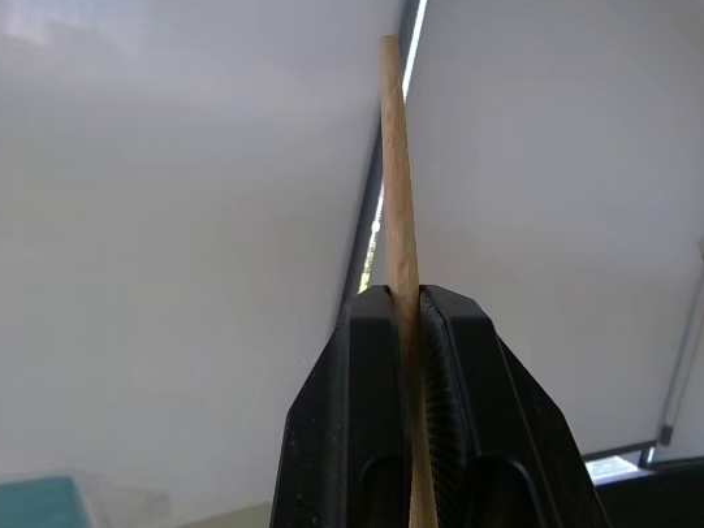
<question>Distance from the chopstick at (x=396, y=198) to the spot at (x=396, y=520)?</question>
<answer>Just about 0.063 m.</answer>
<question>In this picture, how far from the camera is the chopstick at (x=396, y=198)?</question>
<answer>Somewhere near 0.106 m.</answer>
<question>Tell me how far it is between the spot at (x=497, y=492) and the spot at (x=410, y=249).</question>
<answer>About 0.051 m apart.</answer>
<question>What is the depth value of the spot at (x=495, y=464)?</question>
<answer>Estimated at 0.059 m.</answer>
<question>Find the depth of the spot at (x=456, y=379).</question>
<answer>The depth is 0.068 m.</answer>
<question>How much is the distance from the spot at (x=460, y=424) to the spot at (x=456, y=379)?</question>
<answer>Roughly 0.006 m in a straight line.</answer>
